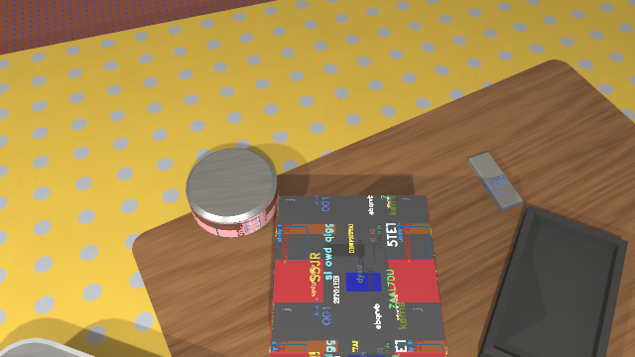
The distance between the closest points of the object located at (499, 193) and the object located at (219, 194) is 0.195 metres.
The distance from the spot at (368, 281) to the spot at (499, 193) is 0.207 metres.
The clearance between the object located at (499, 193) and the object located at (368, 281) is 0.097 metres.
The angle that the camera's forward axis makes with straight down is 35 deg.
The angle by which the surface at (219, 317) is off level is 0 deg.
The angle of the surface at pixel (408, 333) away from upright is 90 deg.
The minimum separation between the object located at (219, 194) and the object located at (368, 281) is 0.030 metres.
